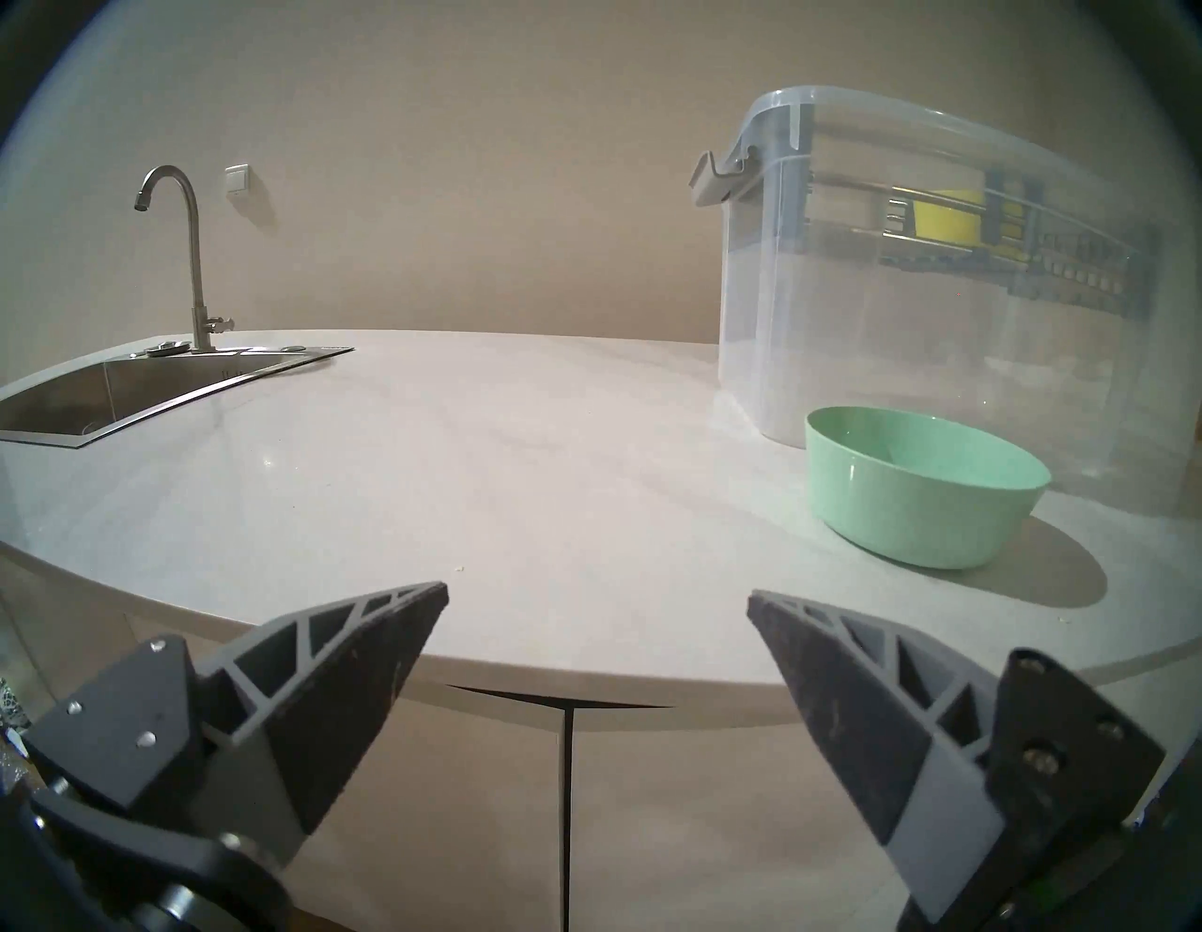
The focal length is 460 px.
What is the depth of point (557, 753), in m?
0.133
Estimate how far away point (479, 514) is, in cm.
21.7
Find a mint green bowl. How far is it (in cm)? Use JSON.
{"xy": [924, 490], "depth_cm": 16.4}
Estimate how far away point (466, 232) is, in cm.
107.7
